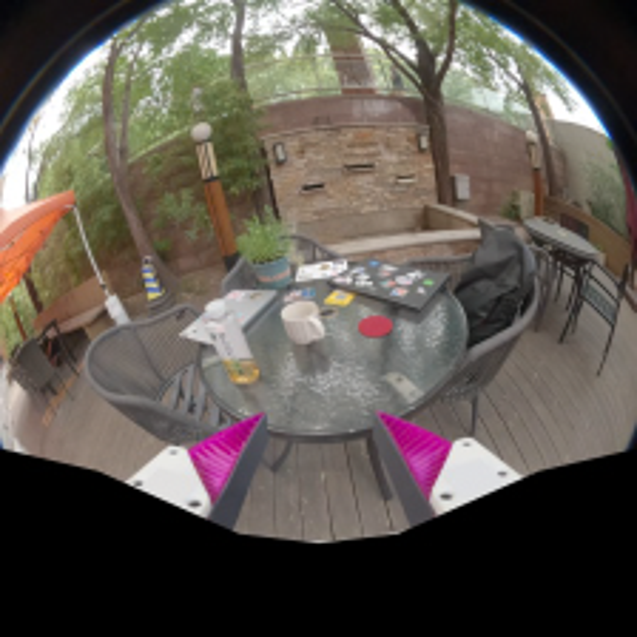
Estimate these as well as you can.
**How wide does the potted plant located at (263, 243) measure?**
16.4 centimetres, roughly.

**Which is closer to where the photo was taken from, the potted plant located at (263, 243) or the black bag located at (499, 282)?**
It's the black bag.

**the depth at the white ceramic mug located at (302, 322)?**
About 57.4 centimetres from the camera.

